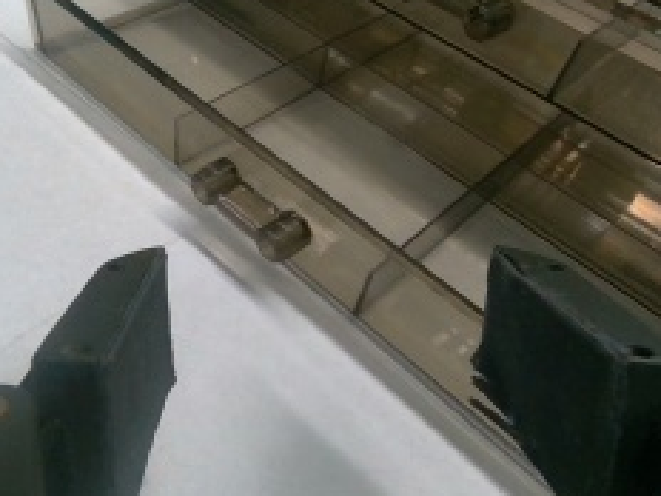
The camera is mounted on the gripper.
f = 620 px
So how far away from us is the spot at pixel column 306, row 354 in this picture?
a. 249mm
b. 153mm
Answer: b. 153mm
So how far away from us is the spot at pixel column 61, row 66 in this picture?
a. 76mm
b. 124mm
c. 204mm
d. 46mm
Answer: c. 204mm
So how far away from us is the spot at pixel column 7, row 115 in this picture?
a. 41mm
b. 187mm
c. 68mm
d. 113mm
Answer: b. 187mm
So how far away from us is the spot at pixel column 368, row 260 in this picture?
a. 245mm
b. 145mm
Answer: b. 145mm
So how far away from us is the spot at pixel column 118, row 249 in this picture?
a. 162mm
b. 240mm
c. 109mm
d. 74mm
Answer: a. 162mm
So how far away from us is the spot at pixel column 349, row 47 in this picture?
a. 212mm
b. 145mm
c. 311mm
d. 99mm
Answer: a. 212mm
